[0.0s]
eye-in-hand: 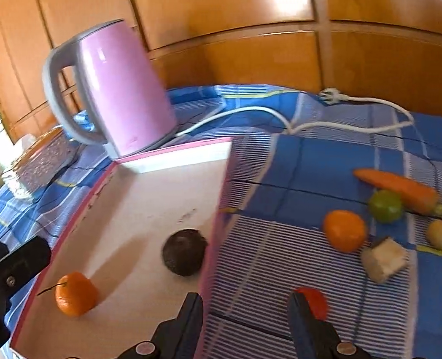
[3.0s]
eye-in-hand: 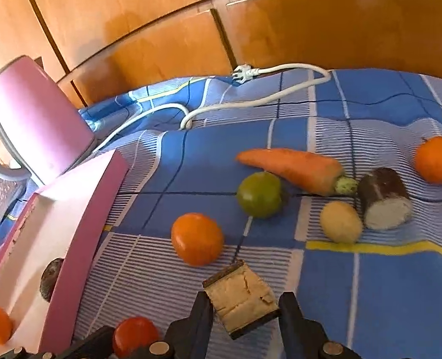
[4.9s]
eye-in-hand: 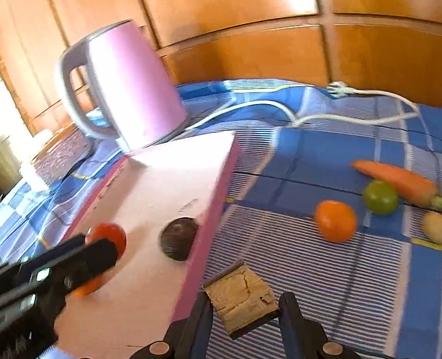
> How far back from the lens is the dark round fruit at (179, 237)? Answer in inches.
About 8.6 inches
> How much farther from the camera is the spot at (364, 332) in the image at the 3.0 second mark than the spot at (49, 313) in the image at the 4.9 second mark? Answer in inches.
1.0 inches
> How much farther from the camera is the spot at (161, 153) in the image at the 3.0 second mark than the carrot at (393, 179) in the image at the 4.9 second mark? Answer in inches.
3.3 inches
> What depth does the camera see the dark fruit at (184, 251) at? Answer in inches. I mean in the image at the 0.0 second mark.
About 7.9 inches
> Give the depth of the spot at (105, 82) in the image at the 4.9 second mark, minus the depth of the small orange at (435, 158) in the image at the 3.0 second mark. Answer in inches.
9.4 inches
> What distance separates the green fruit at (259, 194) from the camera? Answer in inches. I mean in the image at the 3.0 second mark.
About 7.0 inches
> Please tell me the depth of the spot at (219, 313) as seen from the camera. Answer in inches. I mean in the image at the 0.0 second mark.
About 6.8 inches
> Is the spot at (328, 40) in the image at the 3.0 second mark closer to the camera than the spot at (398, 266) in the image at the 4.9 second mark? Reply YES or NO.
NO
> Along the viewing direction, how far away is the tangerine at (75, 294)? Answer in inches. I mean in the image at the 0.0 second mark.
About 7.2 inches
